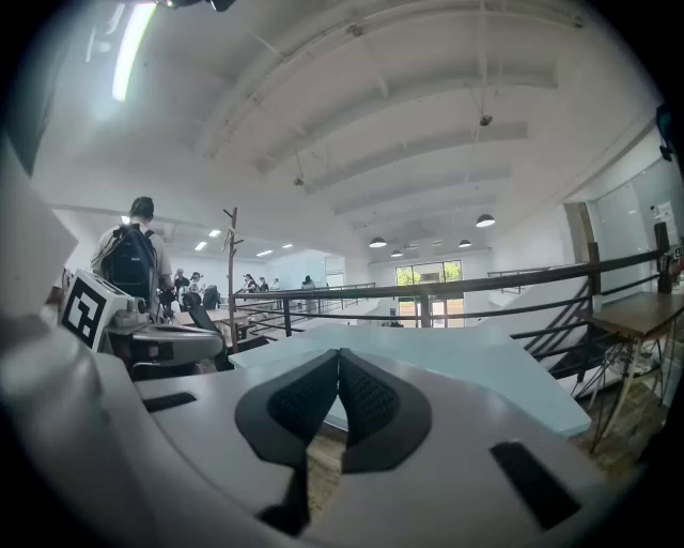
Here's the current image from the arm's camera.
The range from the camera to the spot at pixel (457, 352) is 0.55 m.
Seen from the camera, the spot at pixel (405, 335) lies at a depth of 0.86 m.
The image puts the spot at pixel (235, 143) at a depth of 2.20 m.
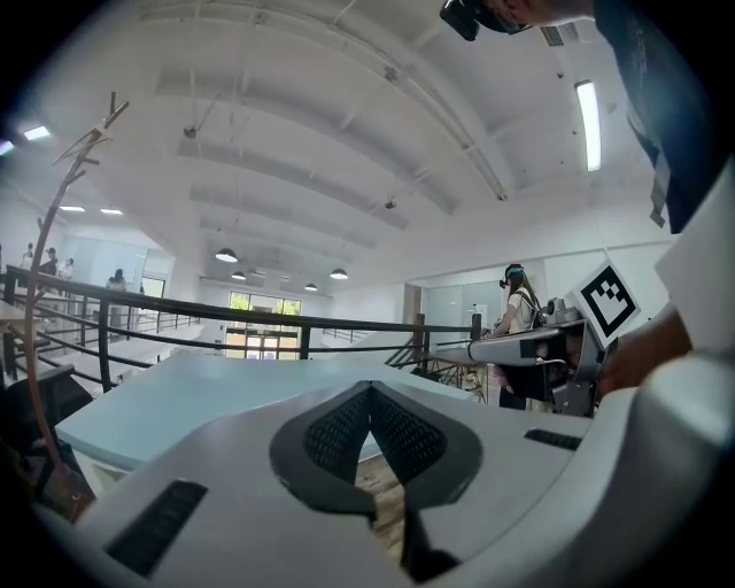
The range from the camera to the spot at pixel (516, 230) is 2.54 m.
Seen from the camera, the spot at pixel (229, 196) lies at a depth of 3.35 m.
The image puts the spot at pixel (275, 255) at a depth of 5.81 m.
